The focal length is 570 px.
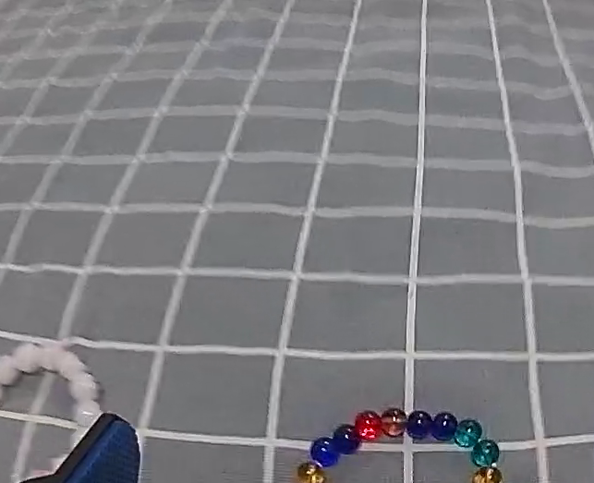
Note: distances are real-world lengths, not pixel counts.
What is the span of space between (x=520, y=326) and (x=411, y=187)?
3.48 inches

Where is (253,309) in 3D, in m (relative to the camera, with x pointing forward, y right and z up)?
(0.232, -0.018, -0.028)

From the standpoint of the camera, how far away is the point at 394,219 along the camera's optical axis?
25.9 centimetres

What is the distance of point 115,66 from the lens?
35.8 centimetres

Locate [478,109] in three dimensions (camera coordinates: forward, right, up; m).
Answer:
(0.307, 0.102, 0.076)

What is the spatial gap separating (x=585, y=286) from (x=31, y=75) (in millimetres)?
372

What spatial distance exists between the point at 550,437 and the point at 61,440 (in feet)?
0.611

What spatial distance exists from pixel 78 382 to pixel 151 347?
0.033m

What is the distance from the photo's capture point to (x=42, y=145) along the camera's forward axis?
31.3 centimetres

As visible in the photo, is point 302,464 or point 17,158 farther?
point 17,158

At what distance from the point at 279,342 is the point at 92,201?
129mm

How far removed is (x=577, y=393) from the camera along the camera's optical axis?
0.195 metres

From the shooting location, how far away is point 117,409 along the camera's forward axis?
0.680ft

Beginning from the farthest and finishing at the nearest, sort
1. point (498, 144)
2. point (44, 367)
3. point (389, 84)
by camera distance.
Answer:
point (389, 84) > point (498, 144) > point (44, 367)

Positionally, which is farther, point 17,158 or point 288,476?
point 17,158

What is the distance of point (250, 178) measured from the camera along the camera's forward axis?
0.281m

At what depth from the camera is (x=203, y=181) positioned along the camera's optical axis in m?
0.282

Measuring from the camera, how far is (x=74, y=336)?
23.0 centimetres

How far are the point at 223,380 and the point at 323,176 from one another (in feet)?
0.379

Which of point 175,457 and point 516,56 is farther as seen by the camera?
point 516,56

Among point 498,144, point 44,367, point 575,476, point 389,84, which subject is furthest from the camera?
point 389,84

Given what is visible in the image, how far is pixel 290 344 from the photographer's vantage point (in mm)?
220

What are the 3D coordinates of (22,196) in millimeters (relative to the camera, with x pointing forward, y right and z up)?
(287, -152, 26)
